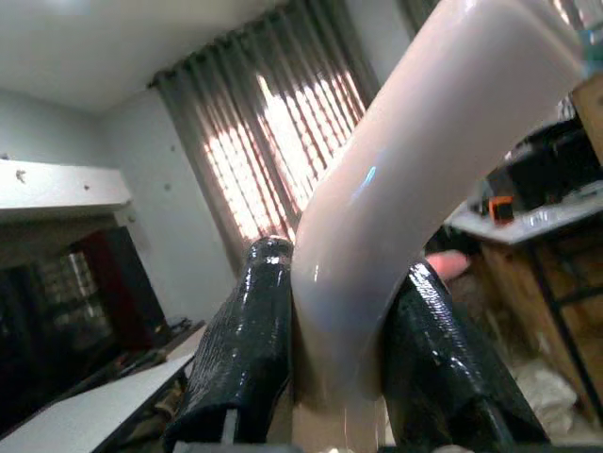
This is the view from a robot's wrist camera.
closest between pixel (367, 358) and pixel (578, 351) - Pixel (367, 358)
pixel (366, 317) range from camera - 67mm
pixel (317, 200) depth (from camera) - 72mm
